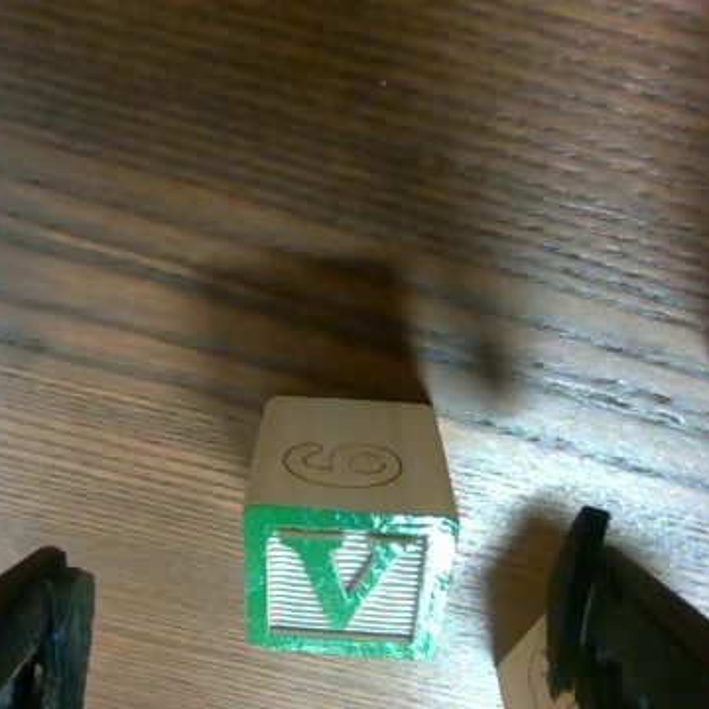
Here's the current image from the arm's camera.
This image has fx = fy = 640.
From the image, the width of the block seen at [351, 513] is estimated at 3 cm.
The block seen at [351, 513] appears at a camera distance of 9 cm.
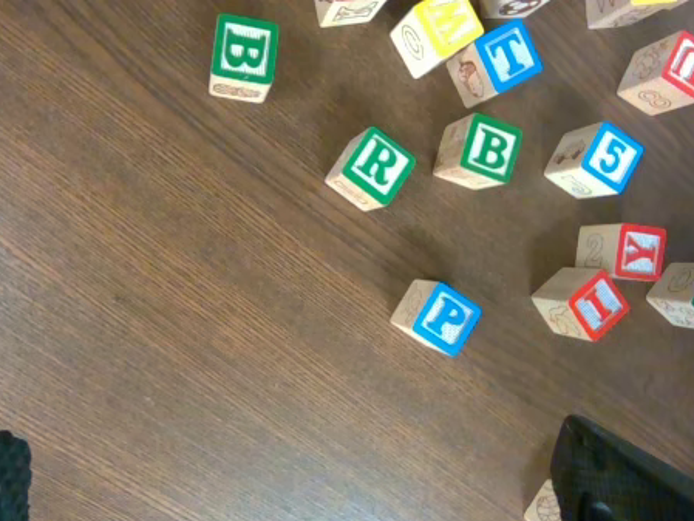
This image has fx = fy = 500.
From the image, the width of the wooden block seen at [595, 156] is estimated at 4 cm.
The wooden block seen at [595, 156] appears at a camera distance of 27 cm.
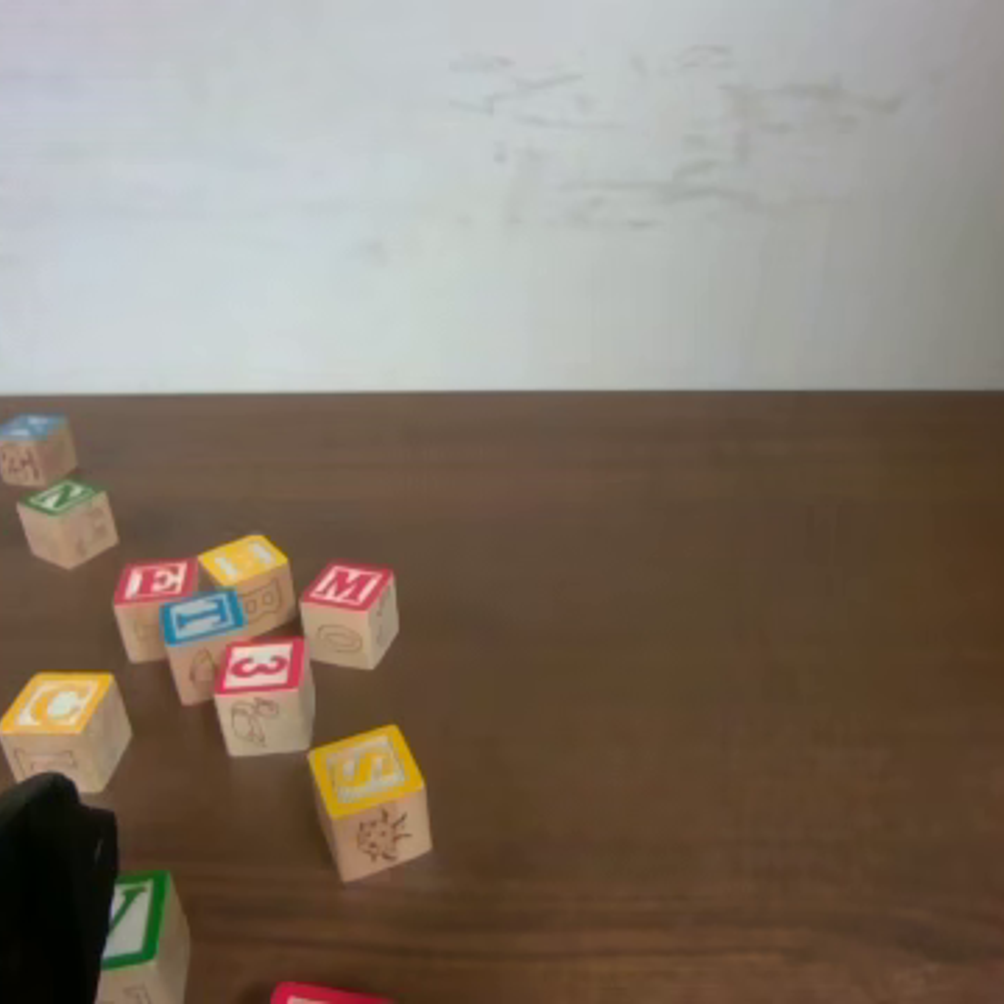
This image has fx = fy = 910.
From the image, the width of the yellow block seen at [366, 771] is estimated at 3 cm.
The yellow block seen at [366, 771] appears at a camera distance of 29 cm.
